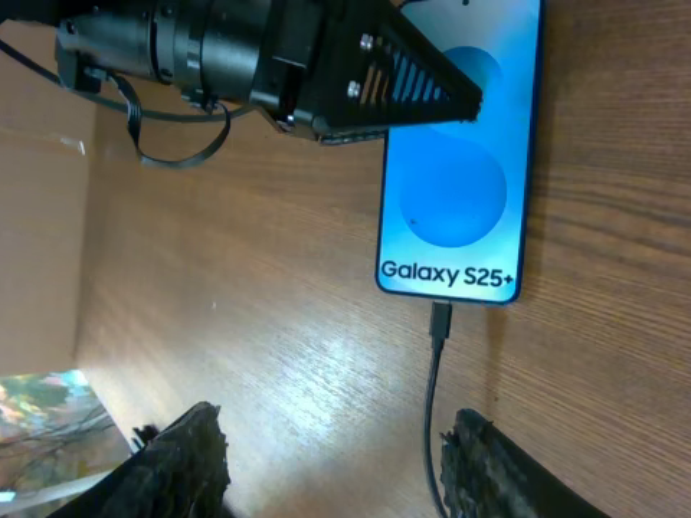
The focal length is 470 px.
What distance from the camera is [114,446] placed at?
2.283m

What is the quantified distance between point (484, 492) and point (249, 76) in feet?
0.641

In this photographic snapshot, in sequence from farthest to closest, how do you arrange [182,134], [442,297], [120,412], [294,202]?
[120,412] > [182,134] > [294,202] > [442,297]

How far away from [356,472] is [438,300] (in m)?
0.142

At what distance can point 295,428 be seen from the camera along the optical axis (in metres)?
0.367

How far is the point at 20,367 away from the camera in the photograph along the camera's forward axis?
2.525 ft

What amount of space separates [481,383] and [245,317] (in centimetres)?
23.6

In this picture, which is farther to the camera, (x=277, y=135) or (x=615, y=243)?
(x=277, y=135)

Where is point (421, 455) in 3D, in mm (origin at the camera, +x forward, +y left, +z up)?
(281, -45, -118)

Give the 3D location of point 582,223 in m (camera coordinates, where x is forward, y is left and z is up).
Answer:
(0.219, -0.110, 0.016)

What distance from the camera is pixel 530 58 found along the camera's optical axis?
8.99 inches

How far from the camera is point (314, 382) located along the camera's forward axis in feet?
1.157

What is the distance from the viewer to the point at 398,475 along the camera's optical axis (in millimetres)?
293

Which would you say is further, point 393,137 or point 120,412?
point 120,412

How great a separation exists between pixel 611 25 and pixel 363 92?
116 mm

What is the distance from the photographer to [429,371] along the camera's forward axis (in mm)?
277

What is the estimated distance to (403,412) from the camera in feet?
0.954
